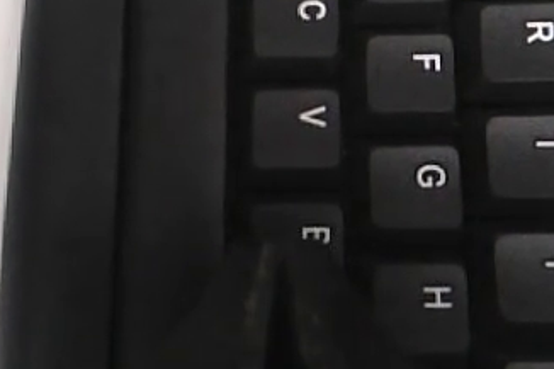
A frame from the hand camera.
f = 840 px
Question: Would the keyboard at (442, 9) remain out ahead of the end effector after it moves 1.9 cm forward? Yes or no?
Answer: Yes.

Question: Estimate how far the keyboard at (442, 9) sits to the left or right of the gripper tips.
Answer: 2.8 cm to the right.

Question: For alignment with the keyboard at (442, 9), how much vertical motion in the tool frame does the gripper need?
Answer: 4.0 cm up.

